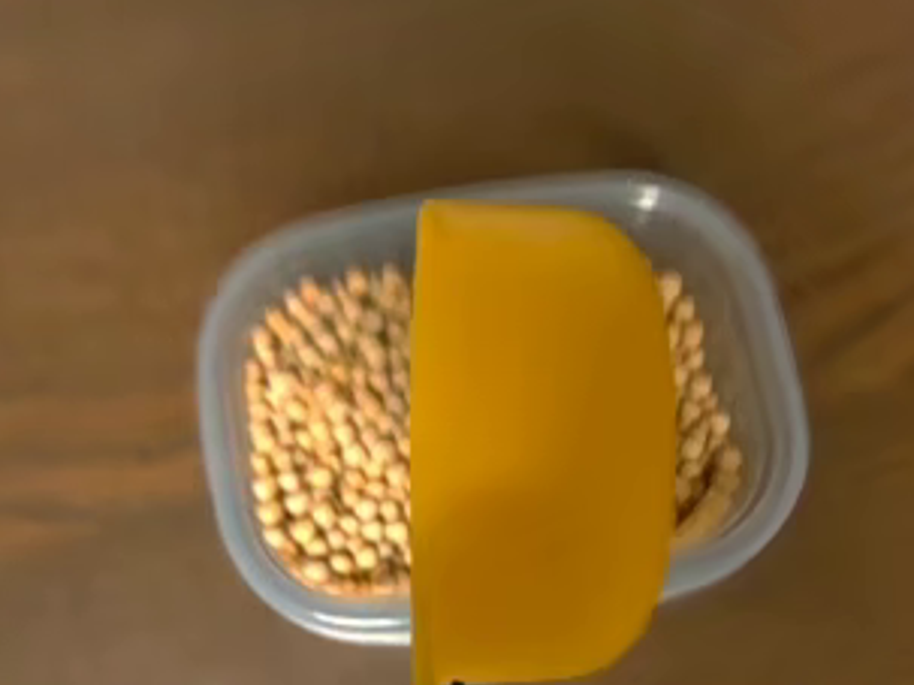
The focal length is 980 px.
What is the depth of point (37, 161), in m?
0.36
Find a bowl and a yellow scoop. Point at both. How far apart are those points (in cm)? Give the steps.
Bowl: pixel (695, 242), depth ≈ 28.0 cm
Yellow scoop: pixel (541, 357), depth ≈ 10.3 cm
Difference in the image plane ≈ 8.5 cm
Depth difference = 28.0 - 10.3 = 17.7 cm
Distance = sqrt(difference in the image plane^2 + depth difference^2) = sqrt(8.5^2 + 17.7^2) = 19.6 cm
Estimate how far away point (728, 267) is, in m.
0.28
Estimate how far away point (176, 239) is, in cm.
35.4
